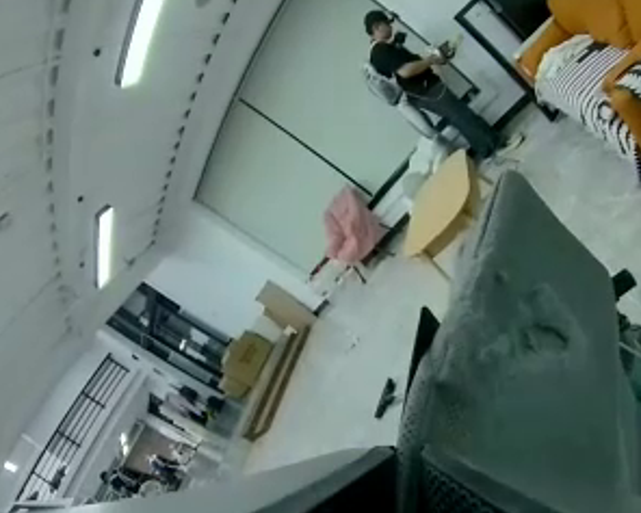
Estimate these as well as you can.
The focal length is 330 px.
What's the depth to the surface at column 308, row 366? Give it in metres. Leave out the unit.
3.945
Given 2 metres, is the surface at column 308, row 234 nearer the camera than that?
No.
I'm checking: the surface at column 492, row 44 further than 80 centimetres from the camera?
Yes.
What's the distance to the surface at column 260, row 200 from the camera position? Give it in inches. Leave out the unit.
181.1
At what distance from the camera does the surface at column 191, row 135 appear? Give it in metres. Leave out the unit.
4.165
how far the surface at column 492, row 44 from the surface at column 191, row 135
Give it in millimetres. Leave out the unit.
3588
